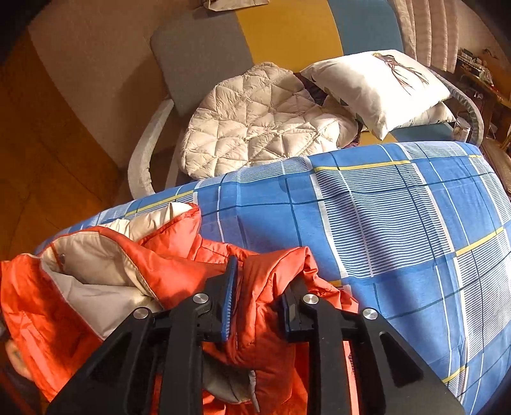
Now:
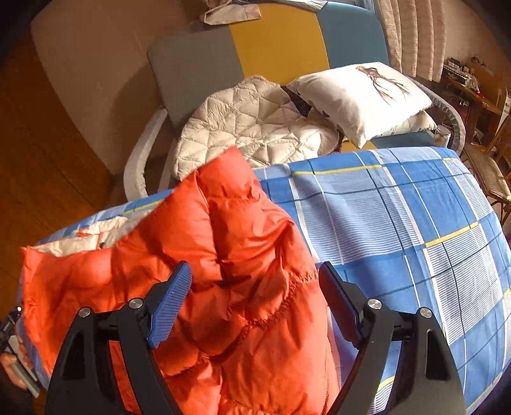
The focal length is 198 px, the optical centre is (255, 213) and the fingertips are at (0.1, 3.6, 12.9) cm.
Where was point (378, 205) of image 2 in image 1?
[409, 207]
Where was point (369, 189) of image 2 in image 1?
[399, 188]
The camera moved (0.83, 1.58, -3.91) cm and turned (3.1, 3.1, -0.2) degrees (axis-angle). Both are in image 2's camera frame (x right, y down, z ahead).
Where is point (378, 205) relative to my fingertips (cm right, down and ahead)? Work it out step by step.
Match in image 1: (409, 207)
Lens distortion: too large to triangulate
Depth: about 24.9 cm
Right of the camera: about 18.1 cm
Down from the camera: about -1.3 cm
From the fingertips = (right, down, depth) - fingertips = (18.1, -1.3, 24.9) - (0.1, 3.6, 12.9) = (18.0, -4.9, 12.0) cm
Between the fingers? no
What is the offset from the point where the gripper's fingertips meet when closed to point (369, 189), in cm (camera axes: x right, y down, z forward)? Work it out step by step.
Match in image 1: (399, 188)
Lens distortion: too large to triangulate
Depth: about 26.6 cm
Right of the camera: about 17.5 cm
Down from the camera: about -3.7 cm
From the fingertips = (right, down, depth) - fingertips = (17.5, -3.7, 26.6) - (0.1, 3.6, 12.9) = (17.4, -7.3, 13.7) cm
Between the fingers? no
